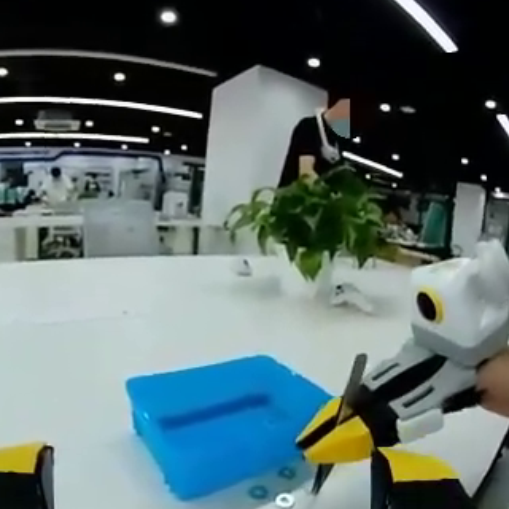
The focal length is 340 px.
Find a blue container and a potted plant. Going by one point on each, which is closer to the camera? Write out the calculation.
Blue container: pixel (220, 423), depth: about 32.3 cm
Potted plant: pixel (322, 217), depth: about 70.5 cm
Depths: 32.3 < 70.5
Closer: blue container
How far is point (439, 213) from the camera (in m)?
1.635
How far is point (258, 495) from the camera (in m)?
0.233
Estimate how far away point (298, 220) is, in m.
0.735
